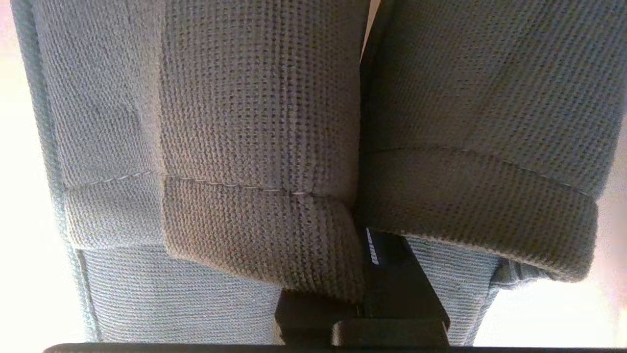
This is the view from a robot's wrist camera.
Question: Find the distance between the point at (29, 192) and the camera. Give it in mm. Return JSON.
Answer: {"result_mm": 201}

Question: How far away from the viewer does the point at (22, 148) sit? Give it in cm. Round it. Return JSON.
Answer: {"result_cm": 20}

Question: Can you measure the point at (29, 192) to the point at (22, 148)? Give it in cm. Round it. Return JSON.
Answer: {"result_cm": 3}

